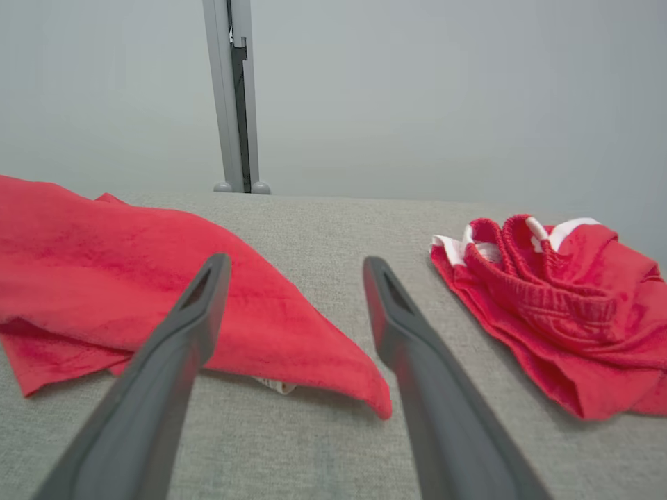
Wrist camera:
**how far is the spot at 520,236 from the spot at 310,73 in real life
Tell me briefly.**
The distance is about 45.7 cm.

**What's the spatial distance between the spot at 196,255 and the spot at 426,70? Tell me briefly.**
Roughly 52.7 cm in a straight line.

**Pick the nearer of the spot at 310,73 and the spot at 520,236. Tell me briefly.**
I'd say the spot at 520,236.

